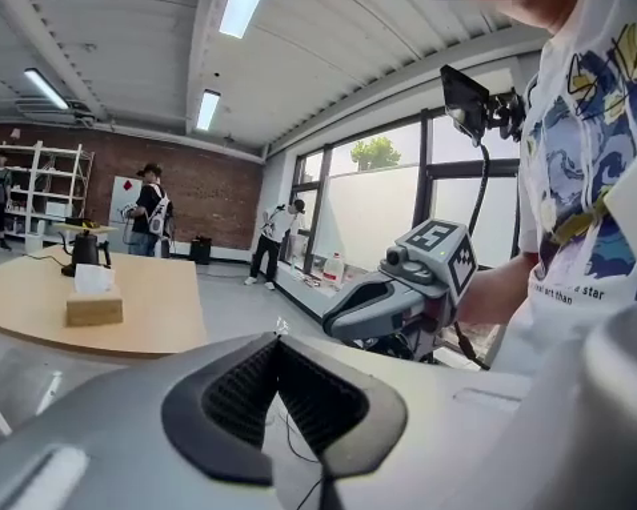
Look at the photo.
1. I'd like the distance from the camera to the point at (x=260, y=132). (in metres) Roughly is fine. Just the number.
3.5
2. Which of the point at (x=440, y=201) and the point at (x=380, y=187) is the camera farther from?
point at (x=380, y=187)
3. Give me the depth of the point at (x=275, y=108). (in metres) Roughly is fine. Just the number.
2.6
4. I'd like the distance from the camera to the point at (x=123, y=195). (in metres) Roughly is fine. Just the number.
2.4
5. From where this photo was taken, how far away is the point at (x=372, y=128) (metres)? Roughly is fine. Just the number.
2.4
